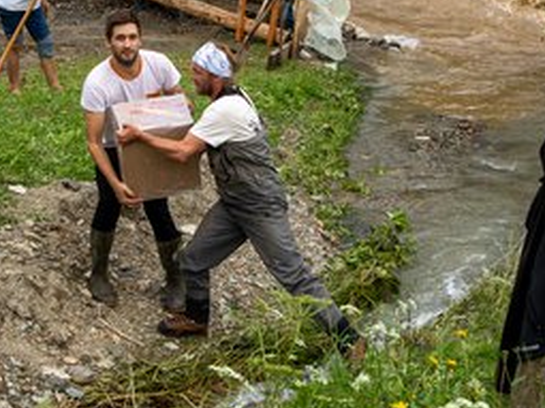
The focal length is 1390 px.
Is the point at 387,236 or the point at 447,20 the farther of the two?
the point at 447,20

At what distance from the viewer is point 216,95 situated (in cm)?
743

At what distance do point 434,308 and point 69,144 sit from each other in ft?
10.3

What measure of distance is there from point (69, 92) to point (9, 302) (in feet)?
16.0

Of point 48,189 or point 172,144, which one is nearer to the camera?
point 172,144

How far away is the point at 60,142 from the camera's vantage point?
1080cm

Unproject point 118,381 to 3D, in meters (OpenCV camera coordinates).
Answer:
(-0.88, 1.01, 8.01)

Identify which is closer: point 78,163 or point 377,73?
point 78,163

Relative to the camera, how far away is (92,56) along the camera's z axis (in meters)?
16.8

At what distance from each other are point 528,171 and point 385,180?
1486 mm

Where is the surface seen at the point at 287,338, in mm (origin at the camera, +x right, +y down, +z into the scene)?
(81, 752, 7895)

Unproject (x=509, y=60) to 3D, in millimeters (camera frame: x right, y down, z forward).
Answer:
(3122, -1894, 18501)

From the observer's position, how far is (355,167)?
13.2m

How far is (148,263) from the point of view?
945 centimetres

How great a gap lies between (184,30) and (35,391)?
1107 centimetres

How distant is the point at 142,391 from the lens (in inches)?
311

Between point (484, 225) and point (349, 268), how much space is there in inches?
77.2

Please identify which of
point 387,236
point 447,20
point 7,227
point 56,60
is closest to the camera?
point 7,227

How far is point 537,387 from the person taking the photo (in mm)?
6170

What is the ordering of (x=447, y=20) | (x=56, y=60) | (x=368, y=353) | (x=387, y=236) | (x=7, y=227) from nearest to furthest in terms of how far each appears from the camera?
1. (x=368, y=353)
2. (x=7, y=227)
3. (x=387, y=236)
4. (x=56, y=60)
5. (x=447, y=20)

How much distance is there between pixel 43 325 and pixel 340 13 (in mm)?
9284

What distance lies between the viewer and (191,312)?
333 inches

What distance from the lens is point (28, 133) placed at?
1092cm
